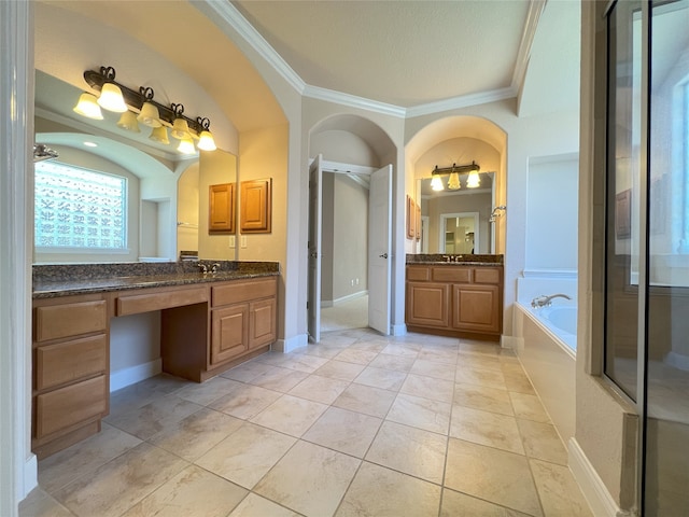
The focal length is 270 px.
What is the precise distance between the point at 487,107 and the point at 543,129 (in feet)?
1.98

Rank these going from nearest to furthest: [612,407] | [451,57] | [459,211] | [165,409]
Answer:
[612,407], [165,409], [451,57], [459,211]

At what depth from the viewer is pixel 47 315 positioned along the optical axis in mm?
1136

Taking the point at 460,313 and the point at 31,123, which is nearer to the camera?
the point at 31,123

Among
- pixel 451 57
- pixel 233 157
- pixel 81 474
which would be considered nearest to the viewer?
pixel 81 474

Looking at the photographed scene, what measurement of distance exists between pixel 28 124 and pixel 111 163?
91 centimetres

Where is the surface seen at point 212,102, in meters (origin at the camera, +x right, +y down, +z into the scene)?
(-1.24, -1.46, 2.52)

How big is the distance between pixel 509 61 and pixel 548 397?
2658 mm

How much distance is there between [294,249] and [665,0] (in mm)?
2496

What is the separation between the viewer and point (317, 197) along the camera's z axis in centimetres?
277

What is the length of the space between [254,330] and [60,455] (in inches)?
48.6

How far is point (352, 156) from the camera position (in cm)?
342

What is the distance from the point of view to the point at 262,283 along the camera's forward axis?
239 centimetres

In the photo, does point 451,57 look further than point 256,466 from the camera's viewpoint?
Yes

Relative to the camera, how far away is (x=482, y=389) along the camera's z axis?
1.87 metres

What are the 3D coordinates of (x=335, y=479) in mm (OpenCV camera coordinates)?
(-37, 895, 1086)

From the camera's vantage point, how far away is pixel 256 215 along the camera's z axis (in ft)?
8.71

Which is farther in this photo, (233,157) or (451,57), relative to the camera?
(233,157)

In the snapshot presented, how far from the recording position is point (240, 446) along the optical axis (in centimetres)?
127

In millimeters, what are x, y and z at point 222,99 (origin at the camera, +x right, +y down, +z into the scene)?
(-1139, -1480, 2502)

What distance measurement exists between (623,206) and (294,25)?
229cm

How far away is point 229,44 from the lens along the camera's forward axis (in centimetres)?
197

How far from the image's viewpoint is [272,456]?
47.7 inches
